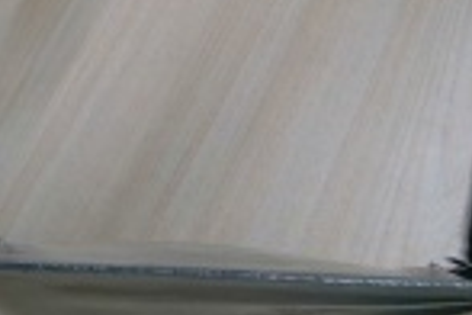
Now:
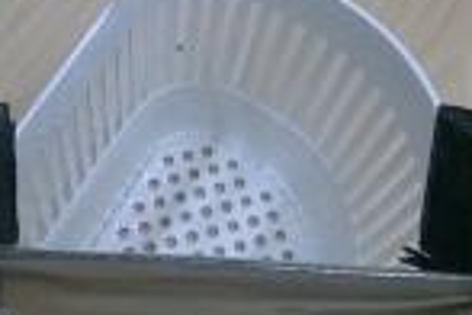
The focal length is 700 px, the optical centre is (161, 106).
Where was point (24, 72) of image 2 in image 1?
out of view
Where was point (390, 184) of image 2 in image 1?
out of view
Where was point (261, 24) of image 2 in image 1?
out of view
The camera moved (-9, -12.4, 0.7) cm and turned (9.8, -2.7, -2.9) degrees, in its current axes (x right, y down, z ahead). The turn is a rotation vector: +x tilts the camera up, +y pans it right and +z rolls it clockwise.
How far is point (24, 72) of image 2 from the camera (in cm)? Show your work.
Match in image 1: out of view, so can't triangulate
Estimated depth: about 30.9 cm
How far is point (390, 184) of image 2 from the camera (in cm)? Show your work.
Match in image 1: out of view, so can't triangulate
Estimated depth: about 22.2 cm
